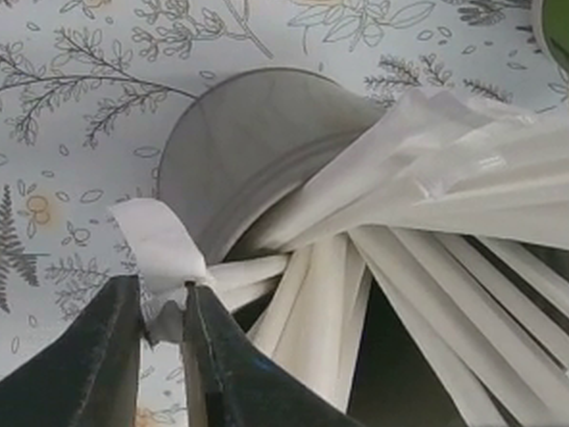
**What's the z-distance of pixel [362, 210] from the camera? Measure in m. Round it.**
0.18

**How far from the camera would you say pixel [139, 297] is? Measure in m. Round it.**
0.14

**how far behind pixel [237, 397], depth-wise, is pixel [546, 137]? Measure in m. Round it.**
0.07

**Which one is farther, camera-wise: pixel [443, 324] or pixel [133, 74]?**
pixel [133, 74]

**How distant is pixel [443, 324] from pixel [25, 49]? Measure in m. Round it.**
0.20

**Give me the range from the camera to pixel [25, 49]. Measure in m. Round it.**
0.31

